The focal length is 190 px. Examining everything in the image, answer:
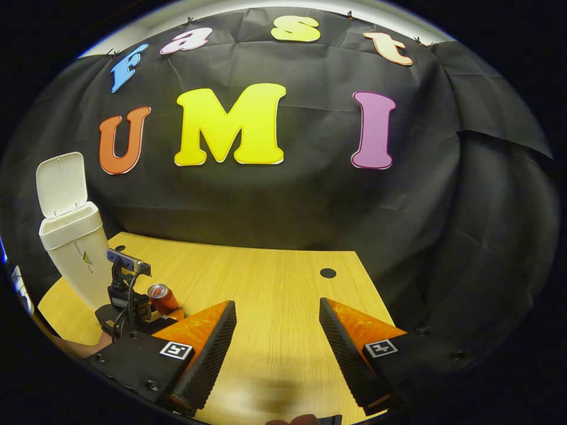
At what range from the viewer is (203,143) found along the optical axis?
51.9 centimetres

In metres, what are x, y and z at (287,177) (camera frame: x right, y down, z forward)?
(0.012, -0.120, 0.570)

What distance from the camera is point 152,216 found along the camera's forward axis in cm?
62.0

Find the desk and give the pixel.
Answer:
(277, 295)

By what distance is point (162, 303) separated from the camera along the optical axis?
0.294 meters

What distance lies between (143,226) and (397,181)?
40.27 inches

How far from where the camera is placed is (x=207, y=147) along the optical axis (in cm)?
52.4

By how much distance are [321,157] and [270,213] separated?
0.268m

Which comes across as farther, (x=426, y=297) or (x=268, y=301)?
(x=426, y=297)

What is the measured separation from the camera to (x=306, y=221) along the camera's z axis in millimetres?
652

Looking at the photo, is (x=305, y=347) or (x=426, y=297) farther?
(x=426, y=297)

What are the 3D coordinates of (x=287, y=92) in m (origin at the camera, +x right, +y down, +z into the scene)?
(0.016, -0.417, 0.471)

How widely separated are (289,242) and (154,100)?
2.705 feet

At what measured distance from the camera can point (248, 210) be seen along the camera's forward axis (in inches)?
24.51

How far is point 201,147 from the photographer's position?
1.716 ft

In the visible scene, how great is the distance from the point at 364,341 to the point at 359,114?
24.99 inches

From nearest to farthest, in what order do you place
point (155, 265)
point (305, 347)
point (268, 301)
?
point (305, 347) < point (268, 301) < point (155, 265)

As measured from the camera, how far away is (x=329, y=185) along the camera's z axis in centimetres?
58.6
